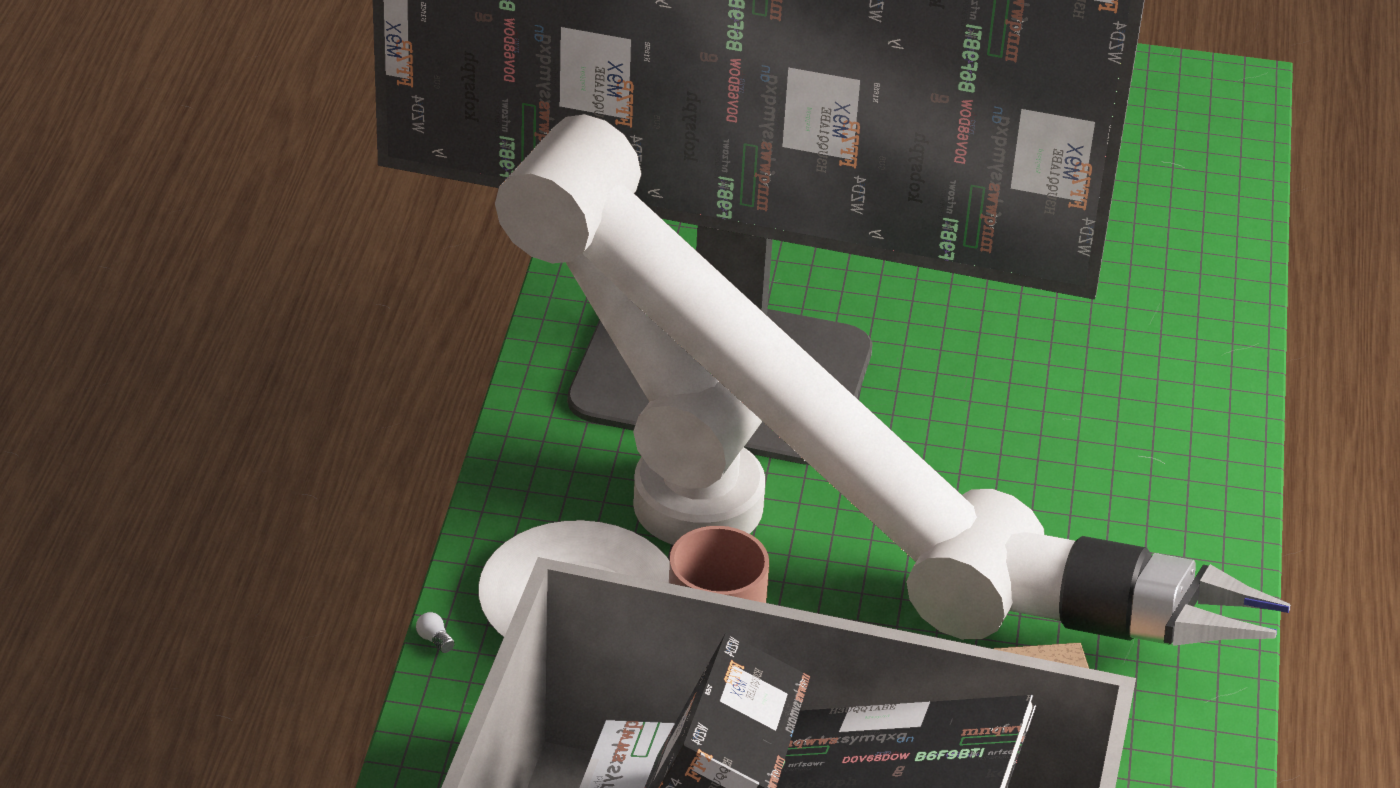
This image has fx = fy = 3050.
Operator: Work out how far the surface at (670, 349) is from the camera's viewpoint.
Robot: The surface at (670, 349) sits 221 cm from the camera.
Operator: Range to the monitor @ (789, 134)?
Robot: Seen from the camera, the monitor @ (789, 134) lies at a depth of 226 cm.
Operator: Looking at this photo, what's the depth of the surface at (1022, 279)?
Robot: From the lens, the surface at (1022, 279) is about 230 cm away.
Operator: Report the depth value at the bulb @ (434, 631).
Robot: From where the picture was taken, the bulb @ (434, 631) is about 218 cm away.
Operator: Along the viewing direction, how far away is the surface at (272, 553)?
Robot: From the viewpoint of this photo, the surface at (272, 553) is 345 cm away.
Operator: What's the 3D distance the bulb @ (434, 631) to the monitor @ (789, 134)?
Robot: The estimated distance from the monitor @ (789, 134) to the bulb @ (434, 631) is 45 cm.
